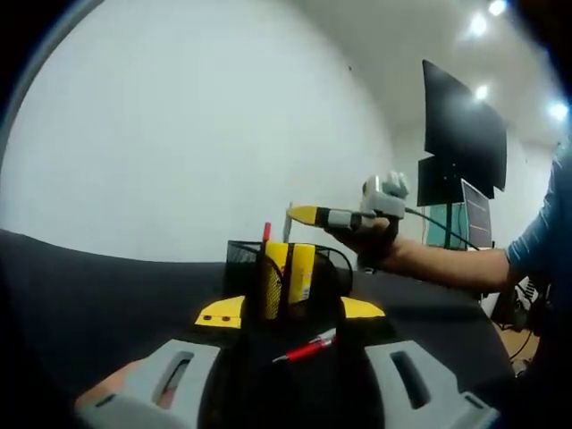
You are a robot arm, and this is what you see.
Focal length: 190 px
(1) Work out how far the red pen at (306, 347) is from the camera's viewpoint.
[1] 4.4 cm
[2] 8.5 cm
[3] 16.1 cm
[4] 30.7 cm
Solution: [3]
(2) Work out how far the spot at (192, 139) is from the camera's viewpoint.
[1] 44.5 cm
[2] 26.7 cm
Solution: [1]
(3) Work out how far the spot at (329, 226) is from the camera's viewpoint.
[1] 45.6 cm
[2] 140.9 cm
[3] 80.1 cm
[4] 25.9 cm
Solution: [4]
(4) Work out how far the spot at (213, 285) is from the camera's viewpoint.
[1] 32.8 cm
[2] 21.5 cm
Solution: [1]
(5) Work out how far the spot at (332, 310) is from the camera's viewpoint.
[1] 28.4 cm
[2] 55.5 cm
Solution: [1]
